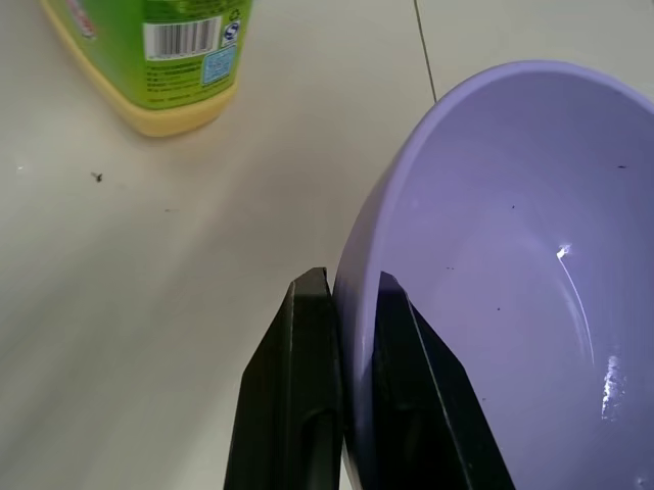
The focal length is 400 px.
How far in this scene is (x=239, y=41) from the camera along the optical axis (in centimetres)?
17.2

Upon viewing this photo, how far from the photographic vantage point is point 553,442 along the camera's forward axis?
137 millimetres

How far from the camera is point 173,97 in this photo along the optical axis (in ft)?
0.568

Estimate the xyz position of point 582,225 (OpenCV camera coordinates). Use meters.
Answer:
(0.093, -0.007, 0.142)

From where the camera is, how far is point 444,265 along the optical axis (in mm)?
129

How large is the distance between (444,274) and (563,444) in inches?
2.99

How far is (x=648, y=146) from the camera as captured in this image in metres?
0.117

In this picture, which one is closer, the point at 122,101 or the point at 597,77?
the point at 597,77

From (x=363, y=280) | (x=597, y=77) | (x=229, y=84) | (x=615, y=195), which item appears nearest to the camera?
(x=363, y=280)

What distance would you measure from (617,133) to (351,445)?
0.117 m

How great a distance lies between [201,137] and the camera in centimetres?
21.6

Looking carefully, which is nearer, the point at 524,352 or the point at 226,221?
the point at 524,352

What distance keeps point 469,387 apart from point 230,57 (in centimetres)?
16.4

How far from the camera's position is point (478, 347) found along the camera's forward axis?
0.133 m

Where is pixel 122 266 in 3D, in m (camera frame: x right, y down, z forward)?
(-0.094, 0.011, 0.189)

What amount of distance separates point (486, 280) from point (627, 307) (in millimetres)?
61

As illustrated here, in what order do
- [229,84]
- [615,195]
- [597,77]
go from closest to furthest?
[597,77] < [615,195] < [229,84]

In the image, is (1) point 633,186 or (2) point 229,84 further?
(2) point 229,84

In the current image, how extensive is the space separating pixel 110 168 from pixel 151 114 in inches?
1.67

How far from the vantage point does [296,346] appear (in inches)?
2.49

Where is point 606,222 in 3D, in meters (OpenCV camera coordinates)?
(0.101, -0.008, 0.141)

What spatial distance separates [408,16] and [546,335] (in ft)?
0.830

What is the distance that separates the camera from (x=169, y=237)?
0.199 m
